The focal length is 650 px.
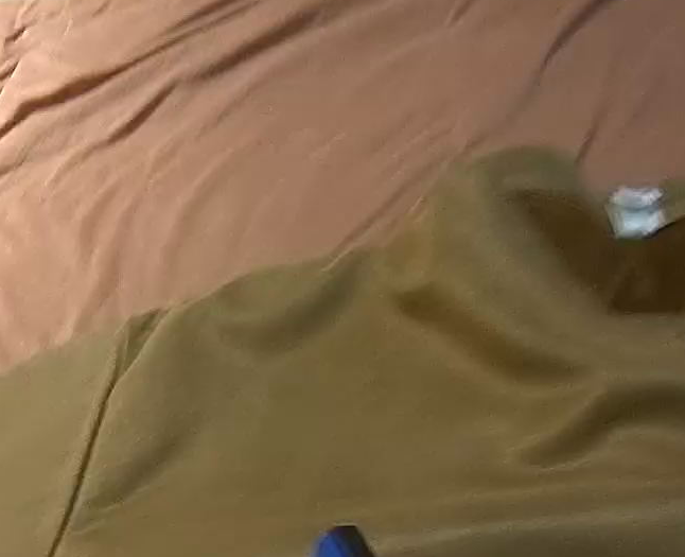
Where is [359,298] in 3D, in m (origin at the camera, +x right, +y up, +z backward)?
(0.007, -0.008, -0.271)

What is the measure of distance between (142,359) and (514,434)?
152mm

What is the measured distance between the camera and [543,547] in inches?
7.01

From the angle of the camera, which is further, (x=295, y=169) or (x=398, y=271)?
(x=295, y=169)

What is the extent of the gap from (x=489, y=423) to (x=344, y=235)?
123mm

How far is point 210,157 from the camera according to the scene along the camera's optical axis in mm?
382

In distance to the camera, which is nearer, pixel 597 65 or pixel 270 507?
pixel 270 507

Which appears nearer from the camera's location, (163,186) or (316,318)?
(316,318)

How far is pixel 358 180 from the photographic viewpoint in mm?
337

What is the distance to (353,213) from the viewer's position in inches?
12.54

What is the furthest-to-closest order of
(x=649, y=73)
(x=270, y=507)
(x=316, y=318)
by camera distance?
(x=649, y=73) → (x=316, y=318) → (x=270, y=507)

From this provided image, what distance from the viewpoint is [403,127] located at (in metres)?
0.361

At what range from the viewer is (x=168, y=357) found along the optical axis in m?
0.266

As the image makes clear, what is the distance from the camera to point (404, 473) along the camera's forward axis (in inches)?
8.13

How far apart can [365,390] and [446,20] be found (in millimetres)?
290

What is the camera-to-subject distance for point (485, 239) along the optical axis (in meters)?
0.260

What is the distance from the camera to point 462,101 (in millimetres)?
366

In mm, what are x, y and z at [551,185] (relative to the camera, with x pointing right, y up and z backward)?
(88, 40, -271)

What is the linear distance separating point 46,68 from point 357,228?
36.6 cm

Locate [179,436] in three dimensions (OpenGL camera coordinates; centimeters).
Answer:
(-5.8, -5.7, -23.4)

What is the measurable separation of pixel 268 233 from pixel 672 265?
0.185 meters

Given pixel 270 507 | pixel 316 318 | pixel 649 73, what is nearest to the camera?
pixel 270 507

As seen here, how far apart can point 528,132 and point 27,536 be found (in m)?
0.299
